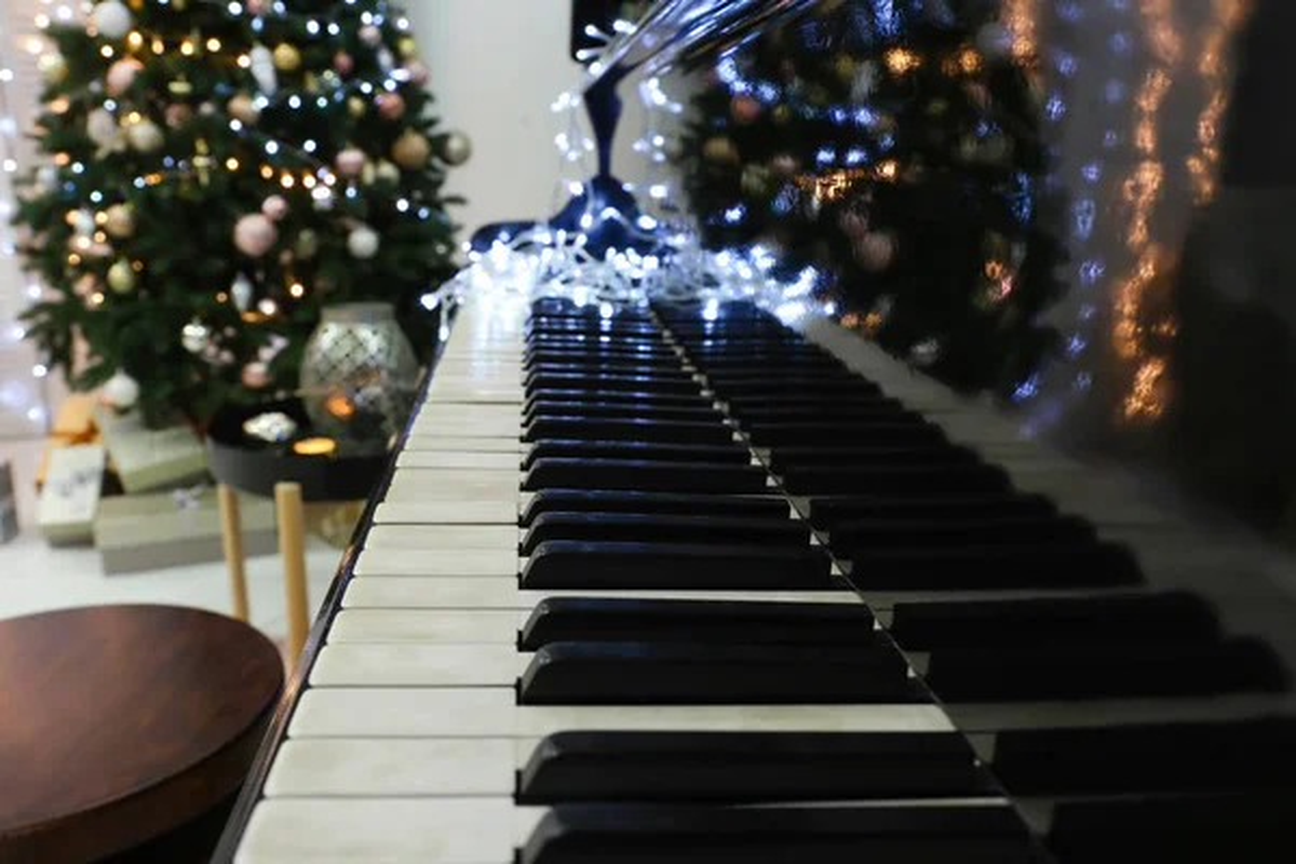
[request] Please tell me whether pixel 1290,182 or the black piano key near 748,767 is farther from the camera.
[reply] The black piano key near 748,767
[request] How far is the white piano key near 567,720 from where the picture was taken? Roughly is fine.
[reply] Approx. 302 millimetres
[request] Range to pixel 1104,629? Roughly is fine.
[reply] Approx. 275 millimetres
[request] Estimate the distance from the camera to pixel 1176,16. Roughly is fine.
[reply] Approx. 265 millimetres
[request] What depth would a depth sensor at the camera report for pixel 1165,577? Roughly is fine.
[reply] Approx. 266 millimetres
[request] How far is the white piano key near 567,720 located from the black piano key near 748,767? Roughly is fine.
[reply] Approx. 41 millimetres
